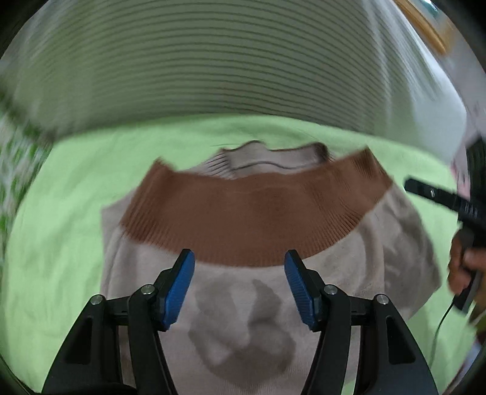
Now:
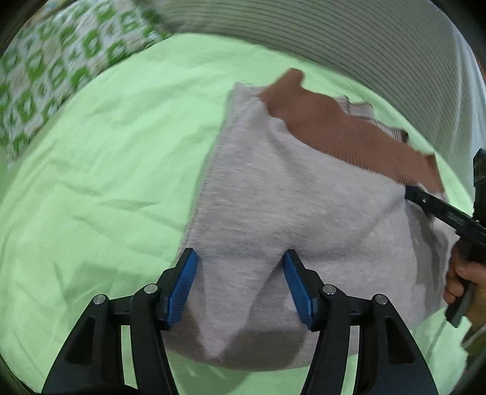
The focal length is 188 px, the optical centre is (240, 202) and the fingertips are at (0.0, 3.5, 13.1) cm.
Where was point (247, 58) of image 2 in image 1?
[110, 157]
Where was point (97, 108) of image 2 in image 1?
[27, 258]
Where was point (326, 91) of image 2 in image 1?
[199, 156]
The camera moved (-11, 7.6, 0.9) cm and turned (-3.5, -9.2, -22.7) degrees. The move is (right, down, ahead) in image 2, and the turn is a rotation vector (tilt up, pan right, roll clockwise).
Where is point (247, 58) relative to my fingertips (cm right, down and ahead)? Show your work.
Same point in image 1: (110, 157)
Lens distortion: too large to triangulate
Estimated depth ≈ 20.2 cm
Right of the camera ≈ 0.9 cm
Down from the camera ≈ -19.9 cm
From the fingertips = (right, down, depth) - fingertips = (0.9, -19.9, 20.2) - (0.0, 3.5, 13.1) = (0.9, -23.4, 7.1) cm
Between the fingers? no
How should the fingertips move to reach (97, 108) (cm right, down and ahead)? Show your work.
Same point in image 1: (27, 258)
Lens distortion: too large to triangulate
Estimated depth ≈ 16.7 cm
Right of the camera ≈ -18.8 cm
Down from the camera ≈ -12.4 cm
From the fingertips = (right, down, depth) - fingertips = (-18.8, -12.4, 16.7) - (0.0, 3.5, 13.1) = (-18.8, -15.9, 3.6) cm
Between the fingers? no
